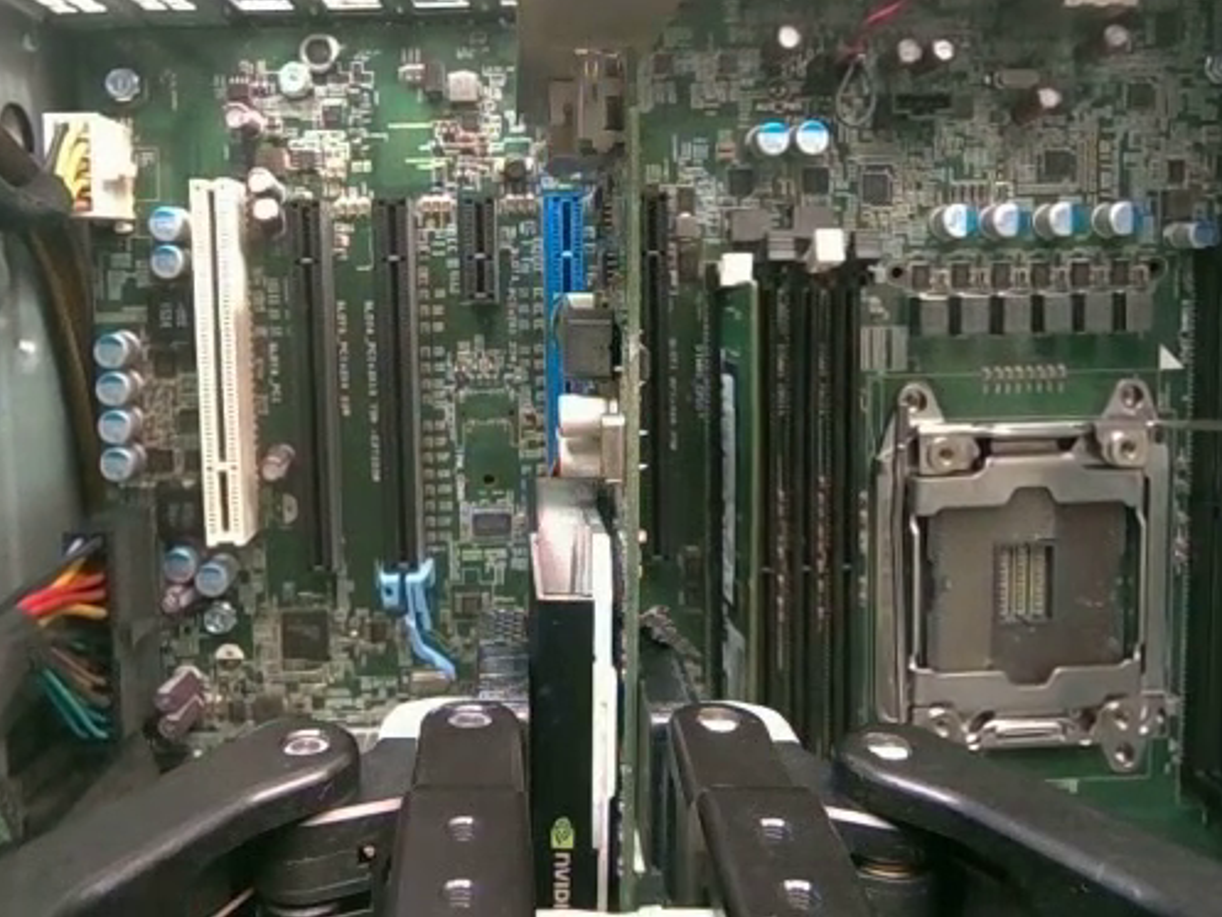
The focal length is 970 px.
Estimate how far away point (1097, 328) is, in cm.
23.5
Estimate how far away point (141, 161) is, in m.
0.234
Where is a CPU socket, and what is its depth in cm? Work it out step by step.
Location: (1021, 527)
Opposite edges: (1021, 421), (1021, 746)
Size in pixels = 746 - 421 = 325 px
Real size ≈ 8.4 cm
Distance from the camera = focal length * real size / size in pixels = 970 * 8.4 / 325 = 25.1 cm
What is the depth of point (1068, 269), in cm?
24.1
